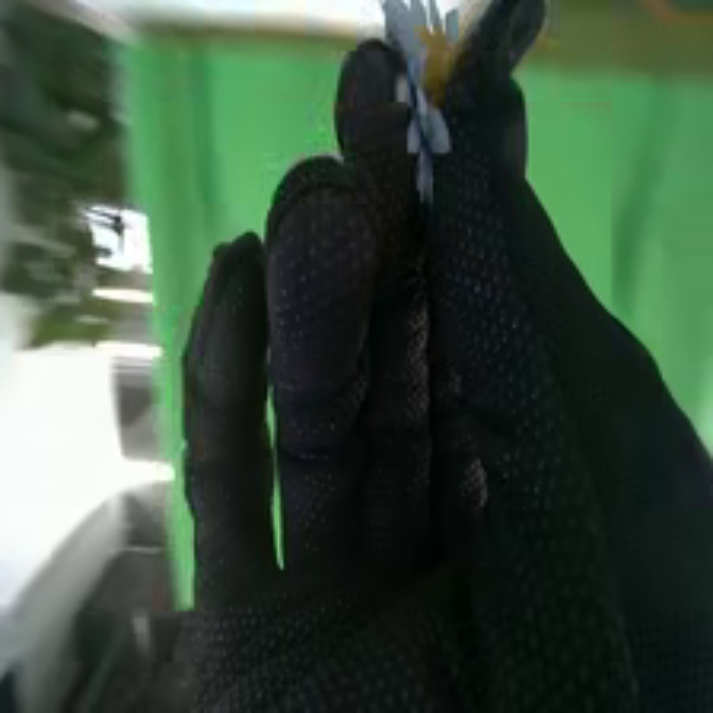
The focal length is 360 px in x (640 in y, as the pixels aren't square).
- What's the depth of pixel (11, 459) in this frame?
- Maybe 2.40 m.
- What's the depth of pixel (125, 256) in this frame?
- Maybe 2.63 m.
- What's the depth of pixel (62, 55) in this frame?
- Maybe 2.19 m.
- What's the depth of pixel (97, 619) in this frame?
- Maybe 2.92 m.
